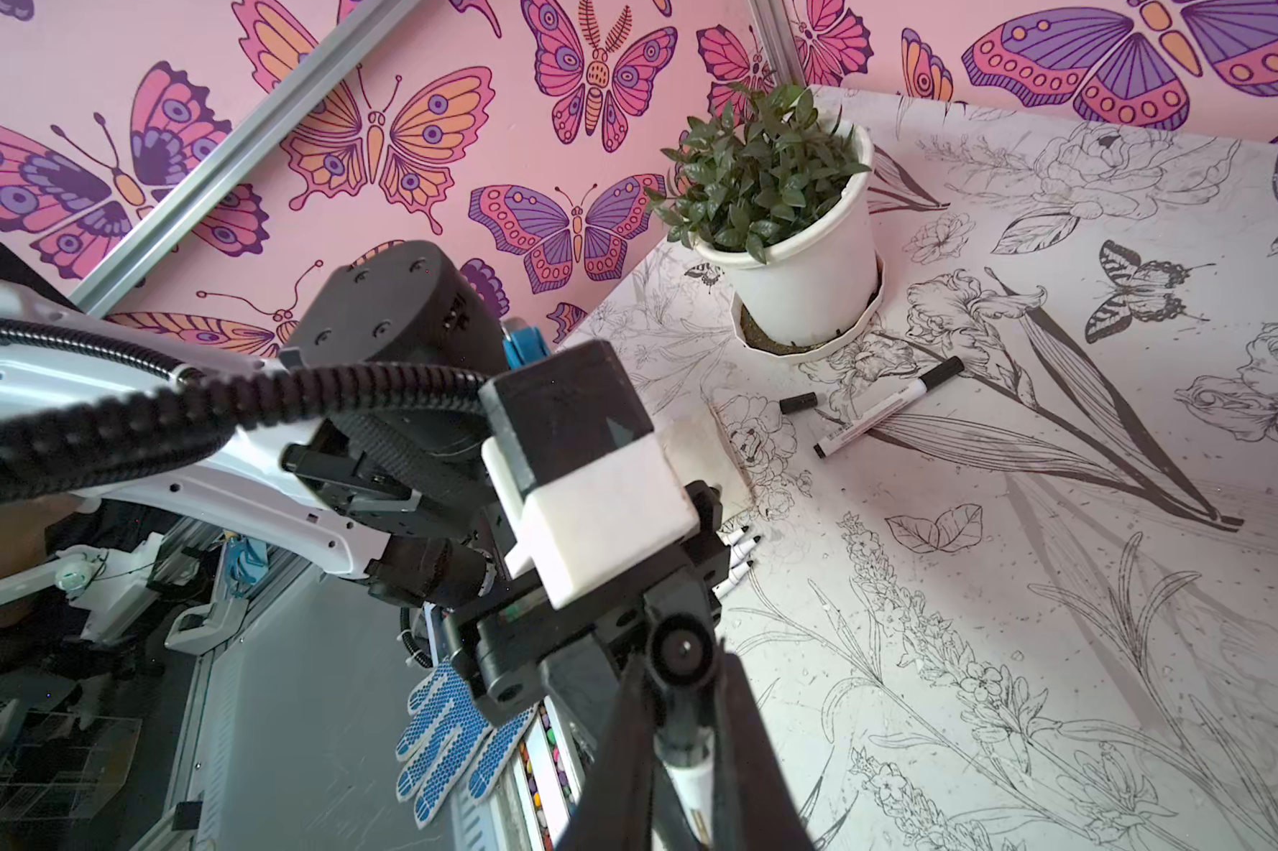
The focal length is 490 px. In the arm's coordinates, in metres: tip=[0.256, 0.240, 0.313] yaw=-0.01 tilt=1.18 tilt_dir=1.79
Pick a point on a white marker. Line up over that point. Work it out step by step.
White marker: at (951, 368)
Going straight down, the gripper lands at: (904, 763)
Gap right in the image ~ 0.110 m
Gap up in the image ~ 0.253 m
Image right, in the arm's axes = (cos(yaw), sin(yaw)) = (cos(-0.01), sin(-0.01)) = (1.000, -0.010)
Image up, in the arm's axes = (-sin(yaw), cos(yaw)) = (0.010, 1.000)
Move = gap right * image right + gap up * image up = 0.110 * (1.000, -0.010) + 0.253 * (0.010, 1.000) = (0.113, 0.252) m
New position = tip + move = (0.256, 0.240) + (0.113, 0.252) = (0.369, 0.492) m
Distance to move = sqrt(0.113**2 + 0.252**2) = 0.276 m
Lined up before the move (within 0.02 m)? 0.276 >= 0.02, so no
